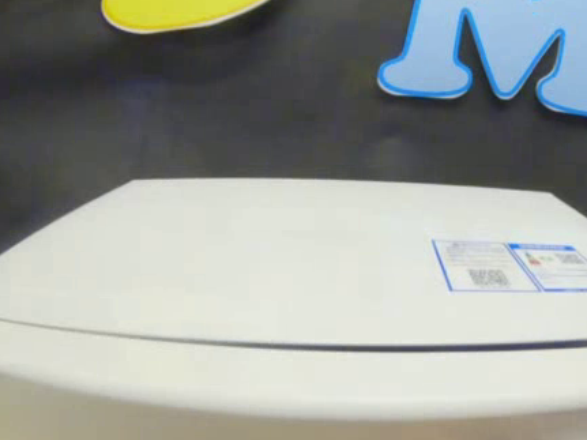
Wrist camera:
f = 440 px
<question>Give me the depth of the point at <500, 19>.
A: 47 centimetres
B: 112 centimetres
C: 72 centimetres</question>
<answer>A: 47 centimetres</answer>
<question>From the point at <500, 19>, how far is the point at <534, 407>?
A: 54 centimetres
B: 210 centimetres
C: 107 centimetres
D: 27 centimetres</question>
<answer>A: 54 centimetres</answer>
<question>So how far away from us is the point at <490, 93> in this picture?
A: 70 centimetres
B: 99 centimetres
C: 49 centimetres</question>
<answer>C: 49 centimetres</answer>
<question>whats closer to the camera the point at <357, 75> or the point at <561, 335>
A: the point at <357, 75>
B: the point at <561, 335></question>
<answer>B: the point at <561, 335></answer>
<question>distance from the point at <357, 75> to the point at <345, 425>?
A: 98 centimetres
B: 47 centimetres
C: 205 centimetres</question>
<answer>B: 47 centimetres</answer>
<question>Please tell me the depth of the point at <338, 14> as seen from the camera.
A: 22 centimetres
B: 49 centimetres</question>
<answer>B: 49 centimetres</answer>
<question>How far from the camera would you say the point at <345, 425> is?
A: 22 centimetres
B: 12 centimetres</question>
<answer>B: 12 centimetres</answer>
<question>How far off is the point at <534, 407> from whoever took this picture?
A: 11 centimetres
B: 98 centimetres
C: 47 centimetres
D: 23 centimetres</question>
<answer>A: 11 centimetres</answer>
